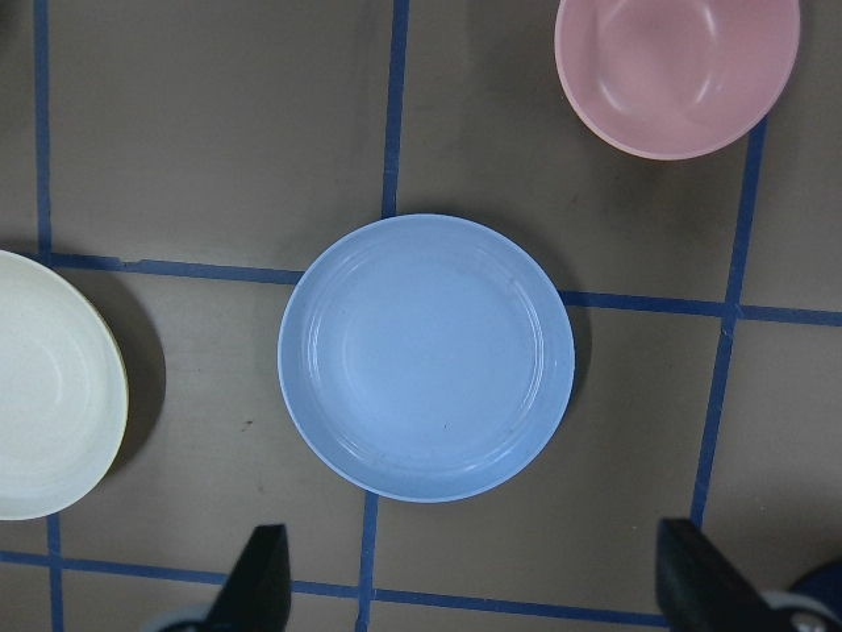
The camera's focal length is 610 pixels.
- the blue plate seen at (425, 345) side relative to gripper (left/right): left
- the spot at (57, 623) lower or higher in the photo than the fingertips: lower
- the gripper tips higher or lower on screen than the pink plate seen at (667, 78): lower
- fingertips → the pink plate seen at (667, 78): 34.4 centimeters
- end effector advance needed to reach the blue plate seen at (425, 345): 27.7 centimeters
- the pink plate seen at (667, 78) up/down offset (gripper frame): up by 18.3 centimeters
